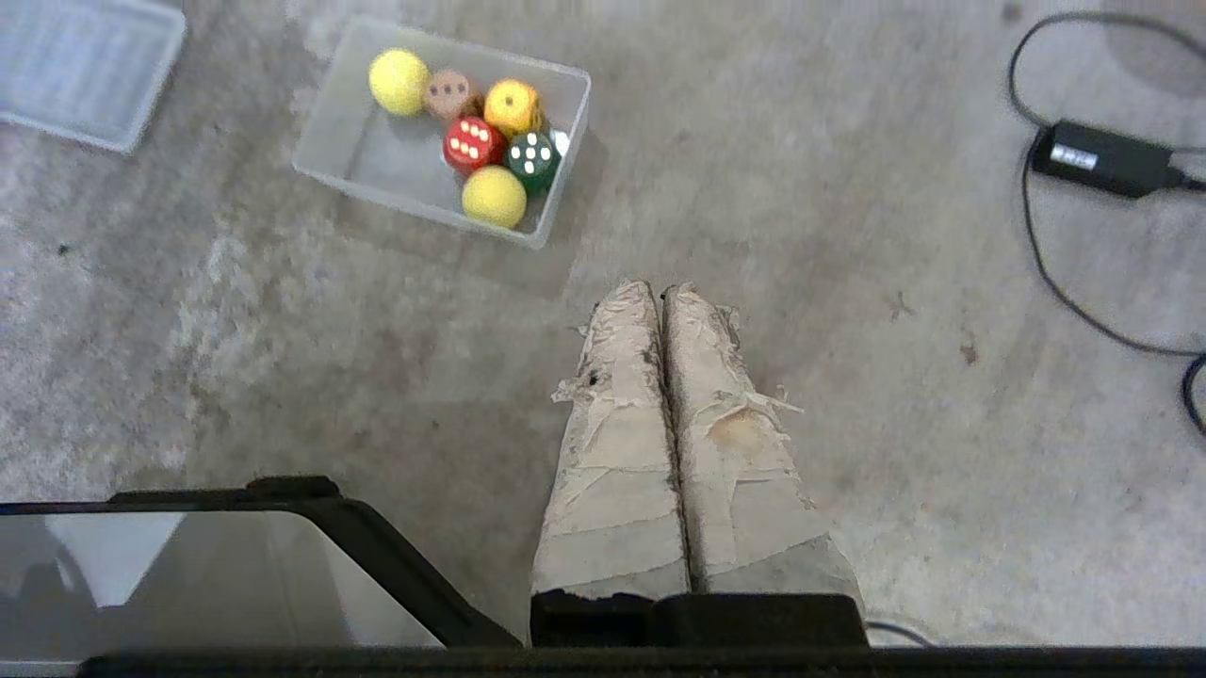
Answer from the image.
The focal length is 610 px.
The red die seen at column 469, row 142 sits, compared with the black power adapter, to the left in the photo.
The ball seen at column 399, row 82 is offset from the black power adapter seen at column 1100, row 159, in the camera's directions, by 70.7 centimetres left, 8.7 centimetres up and 2.9 centimetres forward.
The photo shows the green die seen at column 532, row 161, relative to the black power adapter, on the left.
